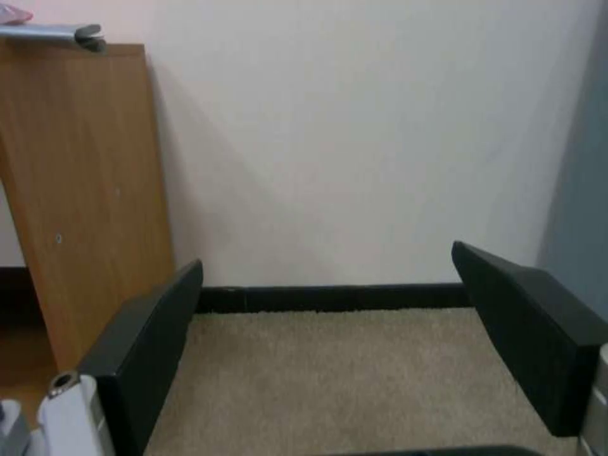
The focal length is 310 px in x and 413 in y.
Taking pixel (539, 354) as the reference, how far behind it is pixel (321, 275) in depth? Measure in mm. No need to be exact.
637 millimetres.
